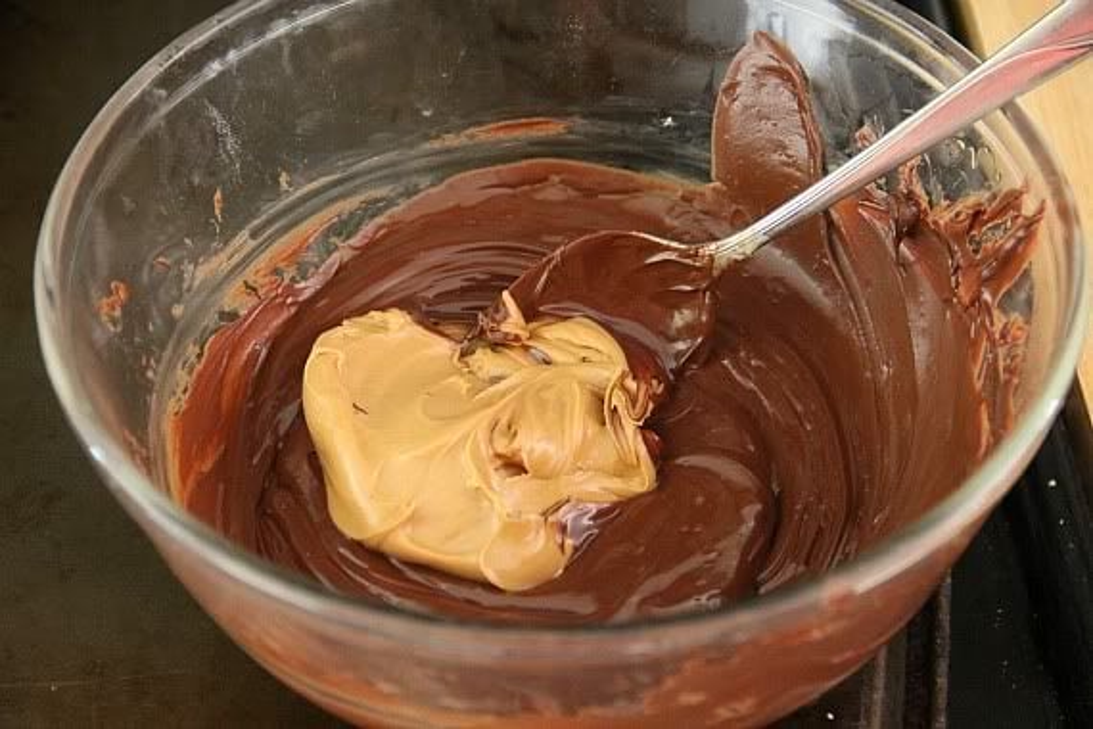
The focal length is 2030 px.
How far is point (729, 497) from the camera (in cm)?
40.1
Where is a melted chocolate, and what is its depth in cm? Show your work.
Location: (733, 426)
Endpoints: (173, 442), (1009, 319)
Apparent size = √((1009 - 173)² + (442 - 319)²) = 845 px
Physical size ≈ 17.6 cm
Depth = focal length · physical size / apparent size = 2030 · 17.6 / 845 = 42.3 cm
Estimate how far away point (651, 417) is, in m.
0.420
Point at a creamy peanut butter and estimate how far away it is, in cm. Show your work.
Location: (472, 440)
Endpoints: (307, 424), (649, 455)
Apparent size = √((649 - 307)² + (455 - 424)²) = 343 px
Physical size ≈ 6.8 cm
Depth = focal length · physical size / apparent size = 2030 · 6.8 / 343 = 40.2 cm
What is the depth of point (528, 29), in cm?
45.4
